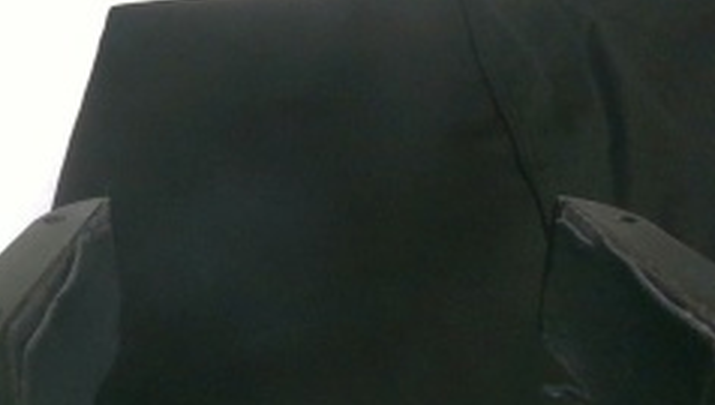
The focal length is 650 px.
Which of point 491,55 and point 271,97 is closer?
point 271,97

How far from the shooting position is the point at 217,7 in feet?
0.662

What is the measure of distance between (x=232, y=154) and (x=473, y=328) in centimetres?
7.9

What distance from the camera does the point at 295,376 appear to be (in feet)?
0.503

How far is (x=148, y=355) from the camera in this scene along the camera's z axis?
0.468 feet

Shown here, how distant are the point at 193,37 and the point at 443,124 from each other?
8.1 centimetres

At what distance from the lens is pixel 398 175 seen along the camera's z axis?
19.3 centimetres

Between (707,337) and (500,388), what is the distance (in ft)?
0.332

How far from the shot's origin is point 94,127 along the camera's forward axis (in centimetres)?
16.8

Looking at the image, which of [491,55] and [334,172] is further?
[491,55]

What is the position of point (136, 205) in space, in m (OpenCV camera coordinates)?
(-0.057, 0.001, 0.163)

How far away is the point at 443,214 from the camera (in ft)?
0.624

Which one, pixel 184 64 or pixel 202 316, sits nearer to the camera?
pixel 202 316

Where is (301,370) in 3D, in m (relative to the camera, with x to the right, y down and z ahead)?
(-0.014, 0.040, 0.155)

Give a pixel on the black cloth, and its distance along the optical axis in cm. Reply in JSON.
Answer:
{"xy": [307, 112], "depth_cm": 19.4}

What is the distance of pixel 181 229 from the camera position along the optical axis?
16.4cm

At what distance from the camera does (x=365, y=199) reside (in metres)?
0.186

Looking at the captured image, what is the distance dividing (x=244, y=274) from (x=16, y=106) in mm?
76
